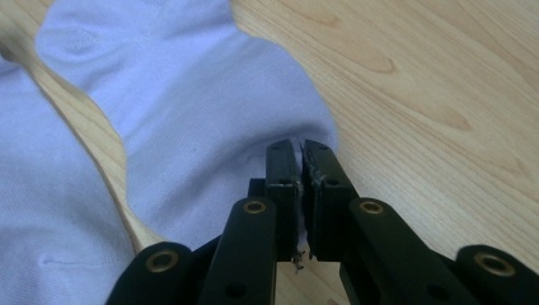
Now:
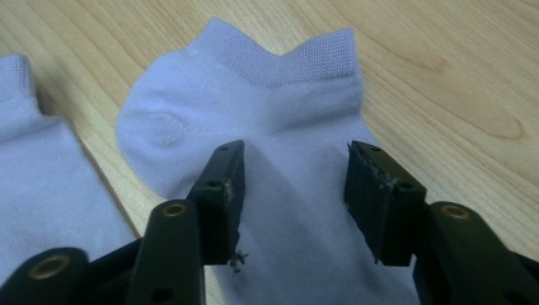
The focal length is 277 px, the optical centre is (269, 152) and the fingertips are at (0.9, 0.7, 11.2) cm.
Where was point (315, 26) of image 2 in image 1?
out of view
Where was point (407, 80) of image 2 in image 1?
[307, 32]
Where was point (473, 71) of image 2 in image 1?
[358, 25]
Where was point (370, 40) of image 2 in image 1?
[280, 3]
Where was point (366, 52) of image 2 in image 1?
[277, 13]
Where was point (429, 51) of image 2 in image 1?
[325, 11]
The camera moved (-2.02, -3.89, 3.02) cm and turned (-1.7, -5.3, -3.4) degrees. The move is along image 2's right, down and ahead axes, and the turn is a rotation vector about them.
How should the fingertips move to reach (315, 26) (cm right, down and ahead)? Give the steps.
Same point in image 1: out of view, so can't triangulate
Depth ~ 12.7 cm
Right of the camera = (x - centre x) * depth / focal length = (315 - 269) * 12.7 / 277 = 2.1 cm
Down from the camera = (y - centre y) * depth / focal length = (26 - 152) * 12.7 / 277 = -5.8 cm
Offset = (right, down, depth) - fingertips = (2.1, -5.8, 12.7) - (0.9, 0.7, 11.2) = (1.2, -6.5, 1.5) cm
Between the fingers? no
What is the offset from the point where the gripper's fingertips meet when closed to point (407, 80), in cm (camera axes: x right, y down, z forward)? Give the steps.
Same point in image 1: (307, 32)
Lens distortion: small
Corrected for the turn = (307, 32) rotated by (1.7, 5.3, 3.4) degrees = (342, 23)
Disparity in x = 342 - 407 = -65 px
Pixels from centre = 342 - 269 = 73 px
Depth = (focal length * move right - pixels from centre * move ahead) / disparity = (277 * (-2.02) - 73 * 3.02) / (-65) = (-559.54 - 220.46) / (-65) = -780 / (-65) = 12.0 cm
Right of the camera = (x - centre x) * depth / focal length = (407 - 269) * 12.0 / 277 = 6.0 cm
Down from the camera = (y - centre y) * depth / focal length = (80 - 152) * 12.0 / 277 = -3.1 cm
Offset = (right, down, depth) - fingertips = (6.0, -3.1, 12.0) - (0.9, 0.7, 11.2) = (5.1, -3.8, 0.8) cm
Between the fingers? no
